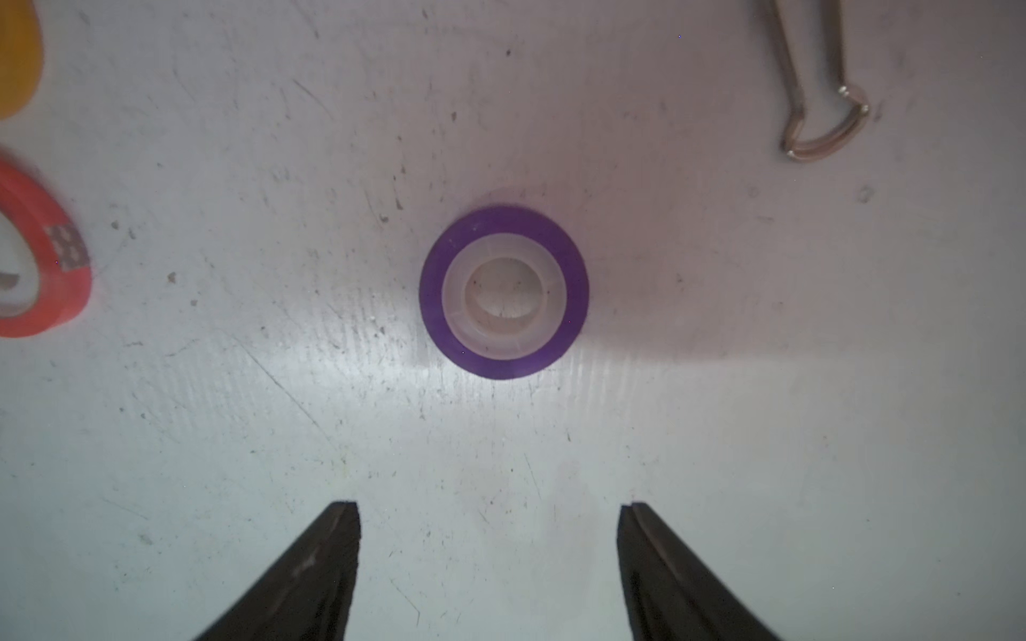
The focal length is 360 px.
How wide should I open the fingers to get around the lone purple roll at (570, 249)? Report lengths in cm. No need to be exact. Leave out the unit. 5
Give the depth of the lone purple roll at (570, 249) relative to the camera. Report lengths in cm. No need to be exact. Leave out the unit. 11
